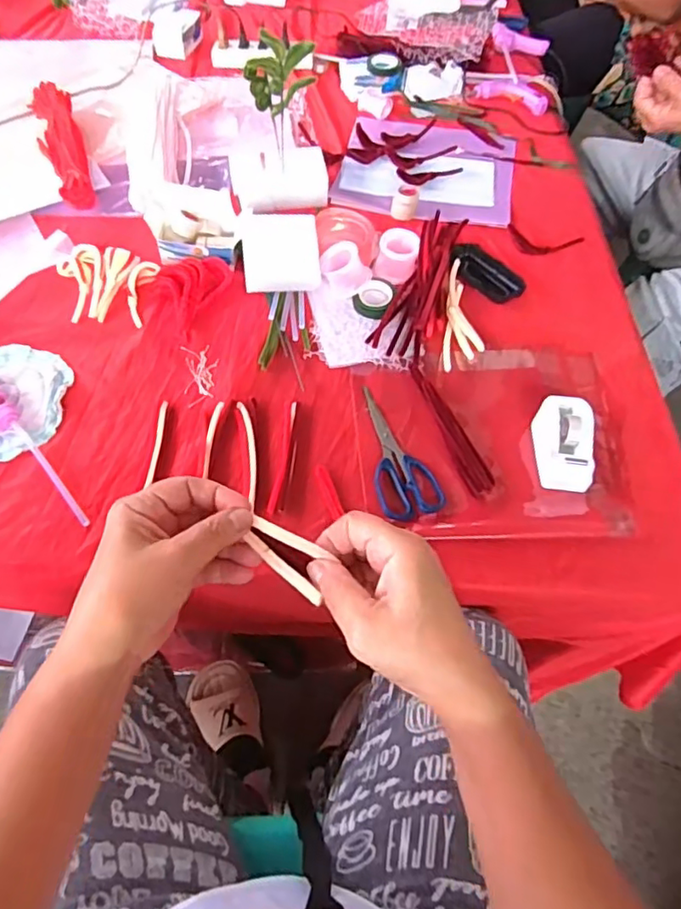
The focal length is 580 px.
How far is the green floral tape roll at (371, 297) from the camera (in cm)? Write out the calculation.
Opposite edges: (384, 281), (361, 316)
Physical size across the line of sight ≈ 5.6 cm
Size in the image = sqrt((384 - 361)^2 + (316 - 281)^2) = 42 px
Depth = focal length * physical size / size in the image = 580 * 5.6 / 42 = 77.3 cm
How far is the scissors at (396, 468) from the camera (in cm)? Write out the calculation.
Opposite edges: (364, 386), (434, 515)
Physical size across the line of sight ≈ 16.7 cm
Size in the image = sqrt((434 - 364)^2 + (515 - 386)^2) = 147 px
Depth = focal length * physical size / size in the image = 580 * 16.7 / 147 = 65.9 cm
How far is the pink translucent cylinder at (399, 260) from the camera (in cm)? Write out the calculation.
Opposite edges: (404, 228), (390, 284)
Physical size across the line of sight ≈ 8.0 cm
Size in the image = sqrt((404 - 390)^2 + (284 - 228)^2) = 58 px
Depth = focal length * physical size / size in the image = 580 * 8.0 / 58 = 80.0 cm
